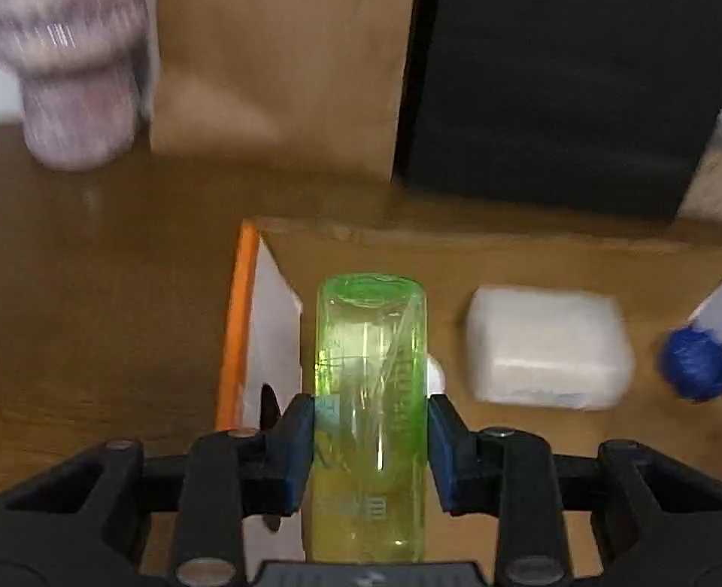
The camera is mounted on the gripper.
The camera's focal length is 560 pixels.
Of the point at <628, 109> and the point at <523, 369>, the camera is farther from the point at <628, 109>.
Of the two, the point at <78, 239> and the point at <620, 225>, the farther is the point at <620, 225>.
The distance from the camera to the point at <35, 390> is 27.0 cm.
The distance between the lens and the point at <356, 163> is 43.7 cm.
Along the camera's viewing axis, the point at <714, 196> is 45.1 cm out.
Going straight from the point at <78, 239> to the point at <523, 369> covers 30.1 cm.
